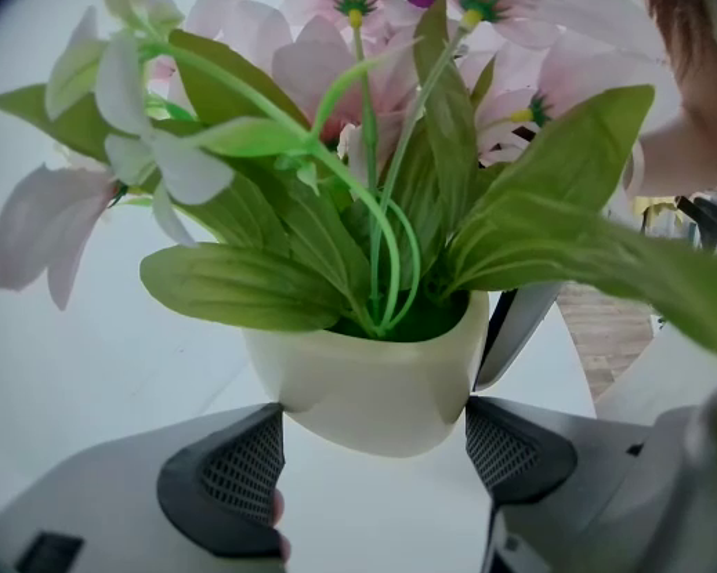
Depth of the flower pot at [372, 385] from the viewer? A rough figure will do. 6 cm
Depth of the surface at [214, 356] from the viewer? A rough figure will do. 35 cm
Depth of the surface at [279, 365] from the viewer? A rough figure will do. 7 cm
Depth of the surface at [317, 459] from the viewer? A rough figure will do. 20 cm
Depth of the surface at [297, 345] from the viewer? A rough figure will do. 7 cm
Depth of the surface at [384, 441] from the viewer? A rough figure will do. 8 cm
